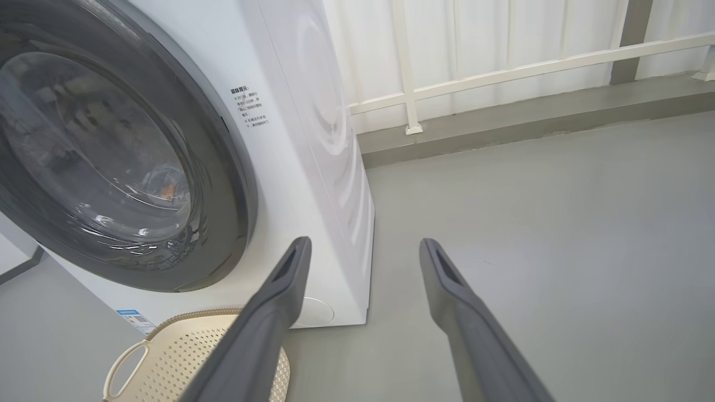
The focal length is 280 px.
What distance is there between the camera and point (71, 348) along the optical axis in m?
0.716

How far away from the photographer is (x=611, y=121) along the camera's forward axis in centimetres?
92.6

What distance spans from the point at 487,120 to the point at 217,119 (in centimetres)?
102.3

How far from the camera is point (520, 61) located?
100.1 centimetres

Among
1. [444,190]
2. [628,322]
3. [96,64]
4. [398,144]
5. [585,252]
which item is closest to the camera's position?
[96,64]

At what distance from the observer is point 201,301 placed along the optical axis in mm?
534

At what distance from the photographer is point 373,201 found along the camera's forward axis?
904 millimetres

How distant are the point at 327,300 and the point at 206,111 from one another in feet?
1.196

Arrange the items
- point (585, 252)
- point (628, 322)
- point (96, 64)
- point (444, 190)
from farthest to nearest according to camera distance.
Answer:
point (444, 190) > point (585, 252) > point (628, 322) > point (96, 64)

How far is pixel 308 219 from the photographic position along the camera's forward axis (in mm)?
390

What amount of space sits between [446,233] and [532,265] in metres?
0.203

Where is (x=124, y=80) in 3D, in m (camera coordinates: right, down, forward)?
(-0.255, -0.129, 0.287)

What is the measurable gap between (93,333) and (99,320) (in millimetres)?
43

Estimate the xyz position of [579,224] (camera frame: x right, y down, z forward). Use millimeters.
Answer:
(511, 60, 618)

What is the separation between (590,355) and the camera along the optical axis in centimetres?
40.9

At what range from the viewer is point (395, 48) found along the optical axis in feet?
3.255

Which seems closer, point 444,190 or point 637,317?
point 637,317

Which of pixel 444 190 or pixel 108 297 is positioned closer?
pixel 108 297

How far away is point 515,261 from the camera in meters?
0.586

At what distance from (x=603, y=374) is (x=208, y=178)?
62.1 cm

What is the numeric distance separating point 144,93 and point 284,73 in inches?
6.09

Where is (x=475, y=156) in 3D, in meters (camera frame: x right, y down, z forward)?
(0.419, -0.154, 0.975)
